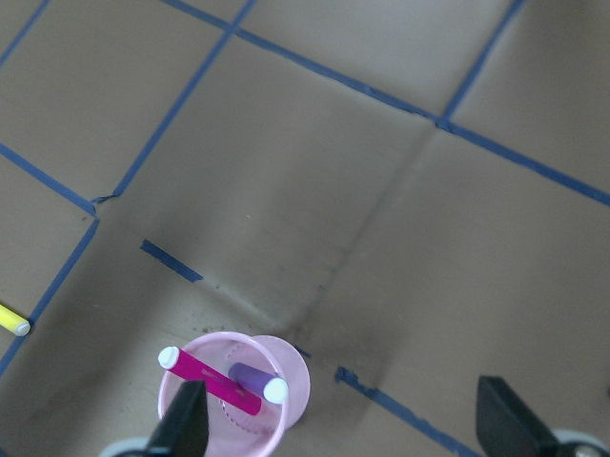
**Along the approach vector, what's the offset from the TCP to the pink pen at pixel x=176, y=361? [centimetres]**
11.9 centimetres.

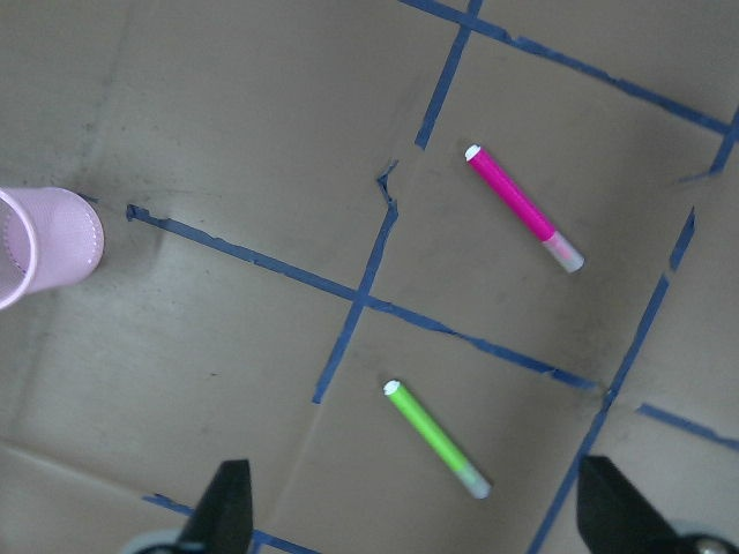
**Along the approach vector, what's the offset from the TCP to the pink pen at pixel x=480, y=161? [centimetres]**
28.2 centimetres.

